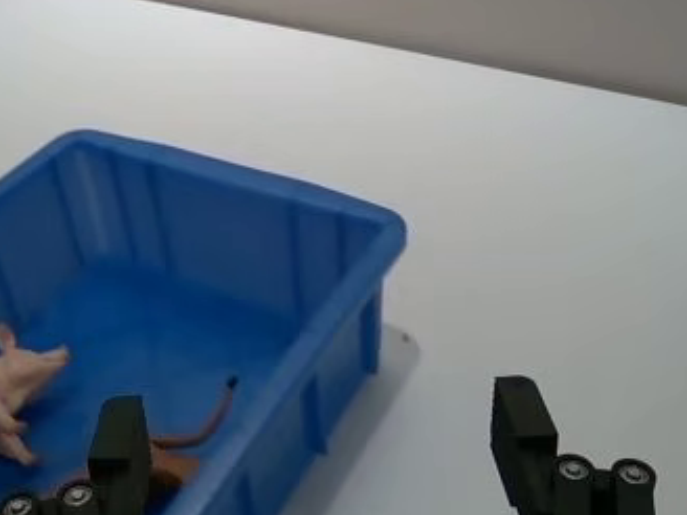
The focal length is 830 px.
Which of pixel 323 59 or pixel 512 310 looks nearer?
pixel 512 310

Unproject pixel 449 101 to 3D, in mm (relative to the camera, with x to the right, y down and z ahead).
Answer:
(67, -100, 526)

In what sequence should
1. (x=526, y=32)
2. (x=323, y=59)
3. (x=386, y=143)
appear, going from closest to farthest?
(x=386, y=143) < (x=526, y=32) < (x=323, y=59)

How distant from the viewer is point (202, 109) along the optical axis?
0.527m

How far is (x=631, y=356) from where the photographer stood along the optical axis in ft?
1.187

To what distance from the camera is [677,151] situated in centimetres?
47.4

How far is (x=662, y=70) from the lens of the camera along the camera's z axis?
0.513 m

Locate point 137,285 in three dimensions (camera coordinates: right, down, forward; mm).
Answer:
(-101, 14, 399)

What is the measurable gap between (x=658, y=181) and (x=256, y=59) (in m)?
0.281

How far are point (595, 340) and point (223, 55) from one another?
343mm

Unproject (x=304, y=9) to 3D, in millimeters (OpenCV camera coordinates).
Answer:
(-29, -186, 606)

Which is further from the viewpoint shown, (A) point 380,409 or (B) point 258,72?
(B) point 258,72

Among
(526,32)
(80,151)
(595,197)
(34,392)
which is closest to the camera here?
(34,392)

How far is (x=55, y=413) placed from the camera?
34.3cm

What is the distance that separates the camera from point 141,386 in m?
0.354

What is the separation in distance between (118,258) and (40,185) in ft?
0.195

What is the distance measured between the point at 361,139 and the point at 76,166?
180 millimetres

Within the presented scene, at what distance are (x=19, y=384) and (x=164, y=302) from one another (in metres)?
0.083

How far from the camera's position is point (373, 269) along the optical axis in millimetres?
305

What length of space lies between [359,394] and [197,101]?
0.875ft

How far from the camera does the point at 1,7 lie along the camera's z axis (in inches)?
25.93

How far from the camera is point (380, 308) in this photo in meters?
0.338

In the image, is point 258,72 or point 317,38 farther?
point 317,38
